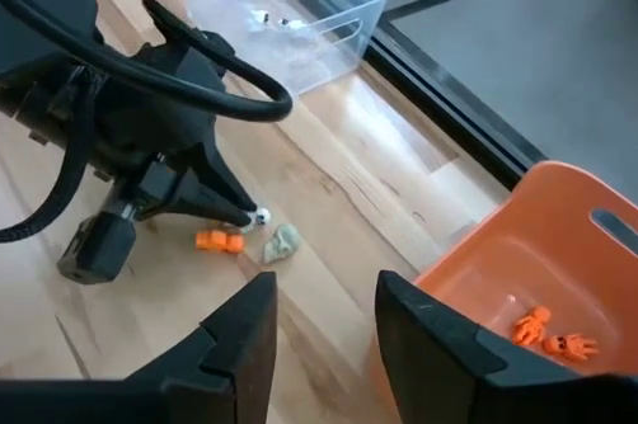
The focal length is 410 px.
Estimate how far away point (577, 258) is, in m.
0.307
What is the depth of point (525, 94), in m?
1.774
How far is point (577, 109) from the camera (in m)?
1.757
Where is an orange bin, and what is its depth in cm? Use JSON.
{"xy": [553, 241], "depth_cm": 31.4}
